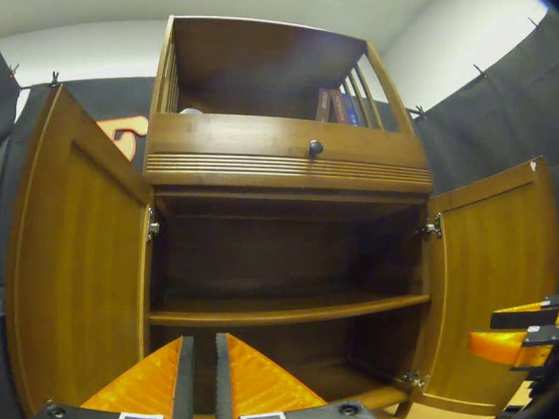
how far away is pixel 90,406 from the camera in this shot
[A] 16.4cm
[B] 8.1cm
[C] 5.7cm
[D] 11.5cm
C
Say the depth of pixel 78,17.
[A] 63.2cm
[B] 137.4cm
B
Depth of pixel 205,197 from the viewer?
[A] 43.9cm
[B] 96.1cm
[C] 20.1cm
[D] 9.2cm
A
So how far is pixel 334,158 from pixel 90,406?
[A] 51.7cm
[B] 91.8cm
A
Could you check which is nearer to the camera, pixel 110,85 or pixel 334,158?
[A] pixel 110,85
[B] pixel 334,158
B
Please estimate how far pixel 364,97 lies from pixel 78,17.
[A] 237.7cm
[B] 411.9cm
A
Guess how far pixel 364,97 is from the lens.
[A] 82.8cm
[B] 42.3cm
A
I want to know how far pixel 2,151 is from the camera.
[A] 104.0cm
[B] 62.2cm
B
